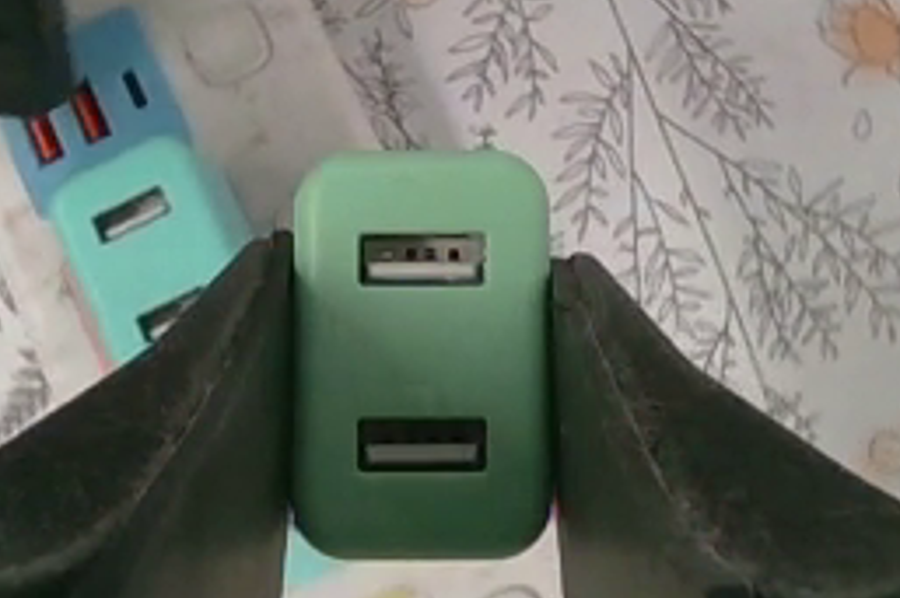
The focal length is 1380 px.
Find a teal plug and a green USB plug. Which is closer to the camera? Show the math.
Teal plug: at (148, 253), depth ≈ 22.3 cm
Green USB plug: at (425, 358), depth ≈ 13.3 cm
Comparison: 13.3 < 22.3
Answer: green USB plug
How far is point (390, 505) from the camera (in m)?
0.132
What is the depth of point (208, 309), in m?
0.122
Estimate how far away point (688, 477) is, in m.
0.084
